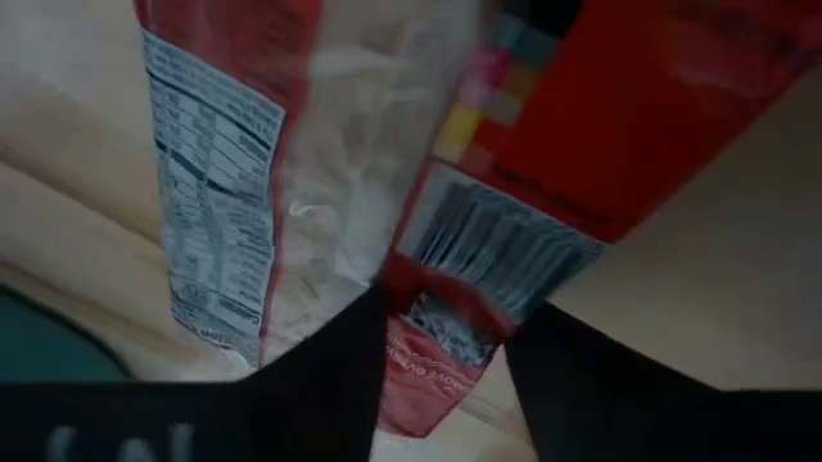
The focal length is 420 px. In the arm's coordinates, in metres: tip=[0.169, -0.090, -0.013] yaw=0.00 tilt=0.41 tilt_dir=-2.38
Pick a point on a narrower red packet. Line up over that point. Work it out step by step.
Narrower red packet: at (583, 130)
Spot straight below the gripper: (452, 306)
Error right in the image: about 0.020 m
Error up in the image: about 0.055 m
Image right, in the arm's axes = (cos(yaw), sin(yaw)) = (cos(0.00), sin(0.00)) = (1.000, 0.000)
Image up, in the arm's axes = (-sin(yaw), cos(yaw)) = (0.000, 1.000)
Move = error right * image right + error up * image up = 0.020 * (1.000, 0.000) + 0.055 * (0.000, 1.000) = (0.020, 0.055) m
New position = tip + move = (0.169, -0.090) + (0.020, 0.055) = (0.189, -0.035) m
Length of the move = sqrt(0.020^2 + 0.055^2) = 0.059 m
Lined up to begin with (within 0.02 m)? 0.059 >= 0.02, so no
